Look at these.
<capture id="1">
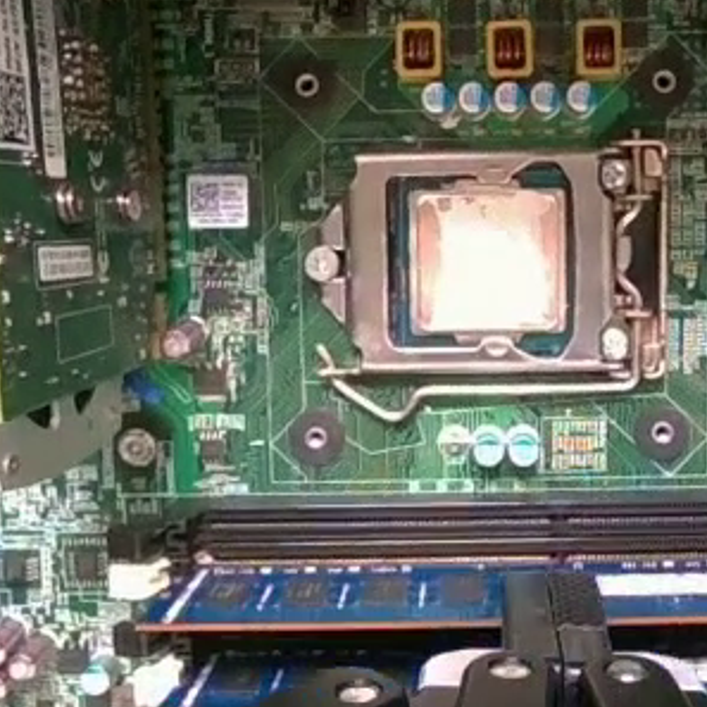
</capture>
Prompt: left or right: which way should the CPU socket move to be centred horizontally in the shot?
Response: left

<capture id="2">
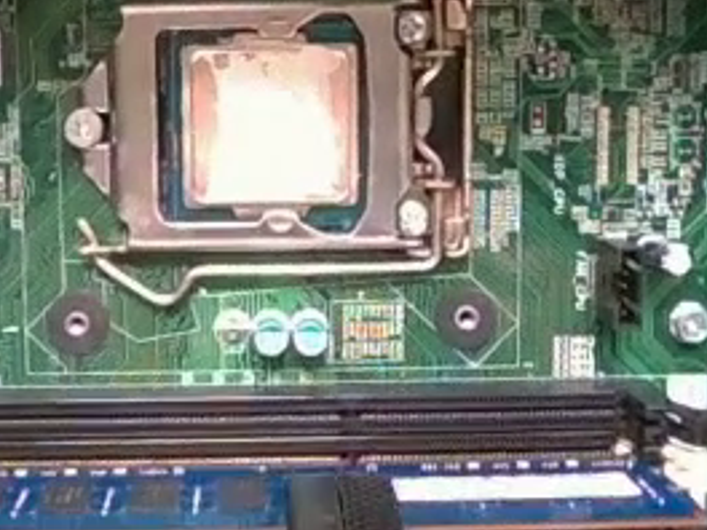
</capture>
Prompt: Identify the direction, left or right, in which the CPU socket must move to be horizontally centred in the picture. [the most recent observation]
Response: right

